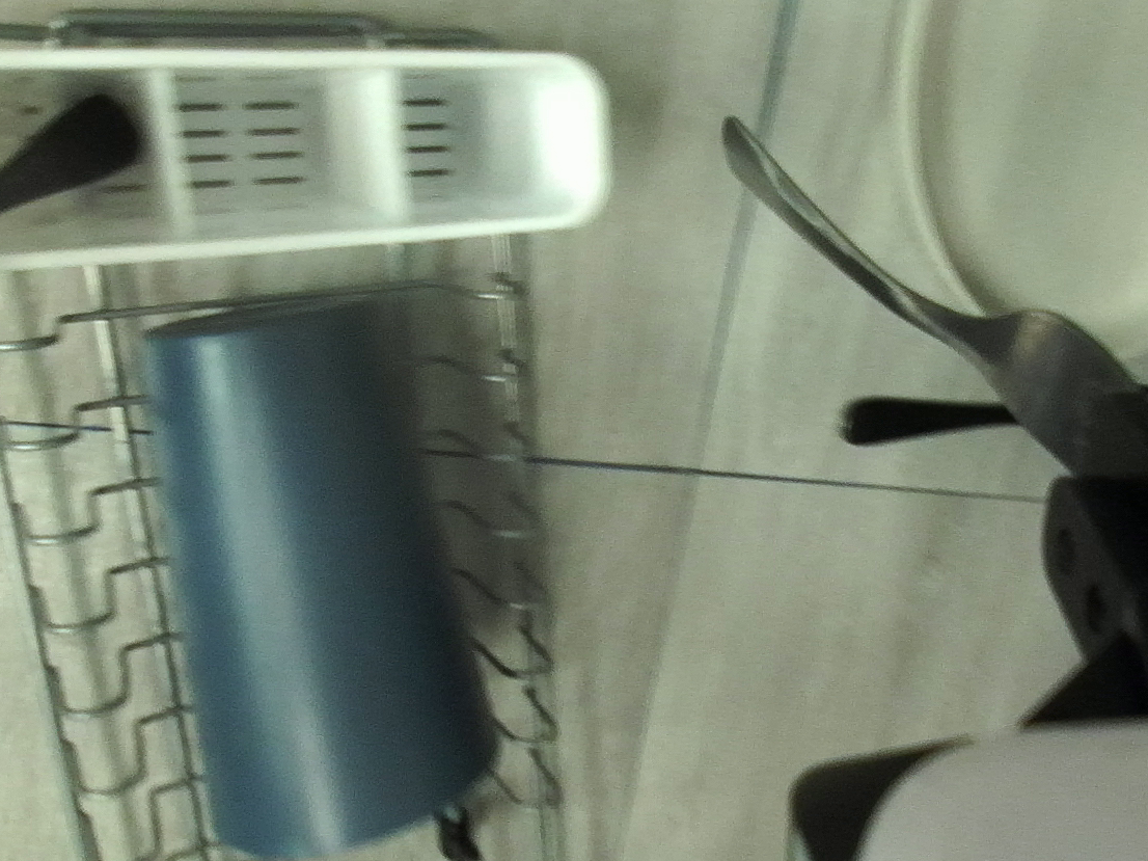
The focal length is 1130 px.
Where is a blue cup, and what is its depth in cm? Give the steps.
Location: (316, 599)
Edges: (270, 309), (365, 843)
Size in the image = sqrt((365 - 270)**2 + (843 - 309)**2) = 542 px
Actual size ~ 15.1 cm
Distance = focal length * actual size / size in the image = 1130 * 15.1 / 542 = 31.5 cm
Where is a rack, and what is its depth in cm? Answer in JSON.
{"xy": [63, 640], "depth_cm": 36.5}
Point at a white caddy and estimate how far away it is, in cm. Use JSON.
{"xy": [351, 230], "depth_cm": 28.5}
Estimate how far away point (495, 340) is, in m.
0.413
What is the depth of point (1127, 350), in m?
0.552
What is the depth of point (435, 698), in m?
0.337
